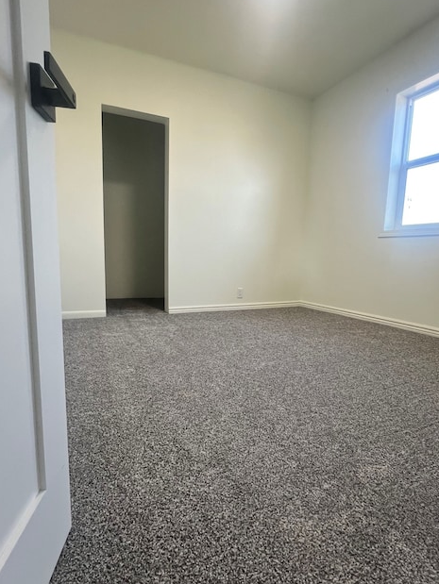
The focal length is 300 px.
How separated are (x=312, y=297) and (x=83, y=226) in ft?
9.26

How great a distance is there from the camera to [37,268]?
547 millimetres

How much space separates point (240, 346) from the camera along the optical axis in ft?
7.13

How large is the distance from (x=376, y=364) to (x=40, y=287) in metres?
1.87

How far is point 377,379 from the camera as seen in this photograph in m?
1.58

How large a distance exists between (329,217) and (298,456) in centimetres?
326

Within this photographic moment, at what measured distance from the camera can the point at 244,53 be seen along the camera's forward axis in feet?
10.1

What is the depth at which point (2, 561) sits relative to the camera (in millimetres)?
421

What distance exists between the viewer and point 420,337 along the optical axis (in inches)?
97.8

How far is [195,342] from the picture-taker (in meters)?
2.29

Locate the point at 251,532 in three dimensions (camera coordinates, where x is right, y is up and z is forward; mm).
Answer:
(79, -572, 685)

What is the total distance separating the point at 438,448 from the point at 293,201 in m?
3.44

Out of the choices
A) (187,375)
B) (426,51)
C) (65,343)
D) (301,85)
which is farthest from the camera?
(301,85)

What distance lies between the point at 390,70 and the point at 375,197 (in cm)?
119

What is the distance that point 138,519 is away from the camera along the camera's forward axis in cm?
73

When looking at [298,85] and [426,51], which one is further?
[298,85]

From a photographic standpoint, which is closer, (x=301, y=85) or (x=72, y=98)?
(x=72, y=98)

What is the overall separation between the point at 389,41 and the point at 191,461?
12.6ft

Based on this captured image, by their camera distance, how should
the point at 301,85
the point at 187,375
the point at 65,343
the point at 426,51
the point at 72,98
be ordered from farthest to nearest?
1. the point at 301,85
2. the point at 426,51
3. the point at 65,343
4. the point at 187,375
5. the point at 72,98

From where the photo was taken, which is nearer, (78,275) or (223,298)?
(78,275)

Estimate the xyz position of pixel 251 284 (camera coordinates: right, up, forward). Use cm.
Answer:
(43, 8, 385)

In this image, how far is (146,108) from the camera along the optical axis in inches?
127

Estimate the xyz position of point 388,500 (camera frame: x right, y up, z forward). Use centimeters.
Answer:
(47, -57, 77)
